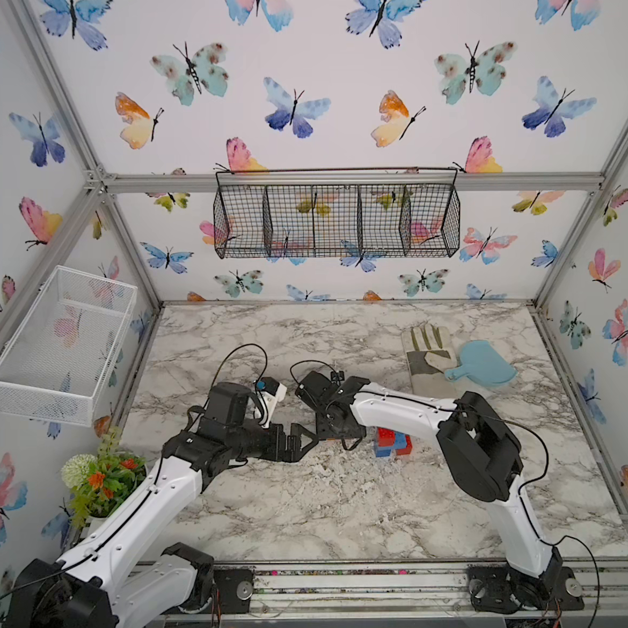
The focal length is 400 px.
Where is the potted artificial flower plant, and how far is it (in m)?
(99, 483), 0.691 m
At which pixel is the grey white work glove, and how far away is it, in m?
(436, 343), 1.123 m
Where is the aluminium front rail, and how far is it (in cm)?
(387, 588), 76.4 cm
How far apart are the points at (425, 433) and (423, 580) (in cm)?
38.0
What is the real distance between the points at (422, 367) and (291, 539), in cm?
52.9
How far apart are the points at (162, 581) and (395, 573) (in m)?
0.436
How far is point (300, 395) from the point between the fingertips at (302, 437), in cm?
8.5
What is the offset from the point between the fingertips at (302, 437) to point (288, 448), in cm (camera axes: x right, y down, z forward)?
-1.8, -0.4, -9.4
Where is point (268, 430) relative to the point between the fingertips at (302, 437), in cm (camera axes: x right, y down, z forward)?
-5.5, -3.2, -8.3
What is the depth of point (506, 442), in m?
0.566
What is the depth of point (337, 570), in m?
0.785
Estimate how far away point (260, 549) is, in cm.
80.5
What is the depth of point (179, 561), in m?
0.640
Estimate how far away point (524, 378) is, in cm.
105.9
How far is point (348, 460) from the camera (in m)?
0.919
